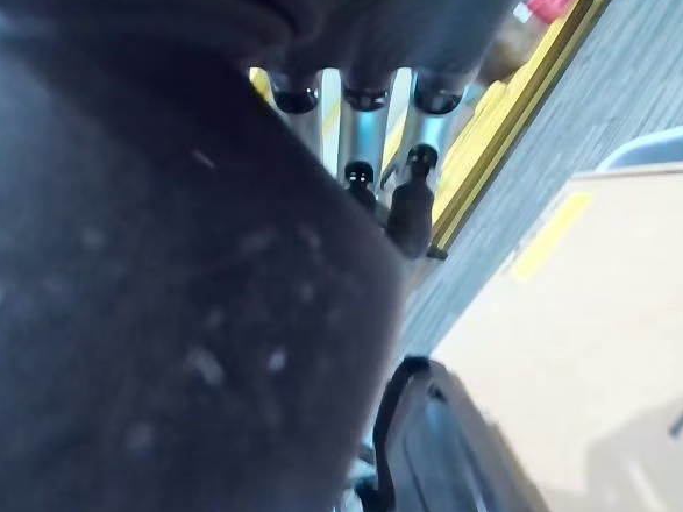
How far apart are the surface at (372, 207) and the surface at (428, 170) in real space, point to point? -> about 2.4 cm
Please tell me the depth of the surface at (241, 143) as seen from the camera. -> about 6.5 cm
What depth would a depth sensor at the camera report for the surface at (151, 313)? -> about 5.4 cm
